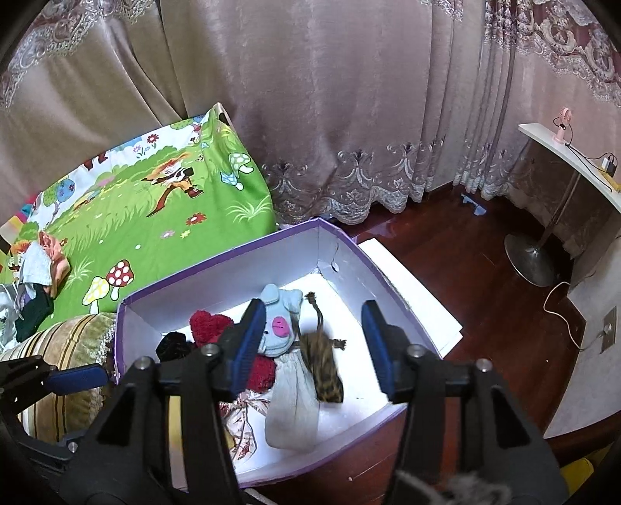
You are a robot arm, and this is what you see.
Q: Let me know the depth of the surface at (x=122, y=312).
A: Approximately 21.9 cm.
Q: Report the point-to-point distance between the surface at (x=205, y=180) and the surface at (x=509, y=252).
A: About 147.4 cm.
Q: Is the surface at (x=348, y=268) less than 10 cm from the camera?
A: Nope.
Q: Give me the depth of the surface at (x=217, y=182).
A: 39.6 cm or so.
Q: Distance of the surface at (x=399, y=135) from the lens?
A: Its depth is about 84.2 cm.
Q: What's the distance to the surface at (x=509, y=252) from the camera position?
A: 102.7 cm, roughly.
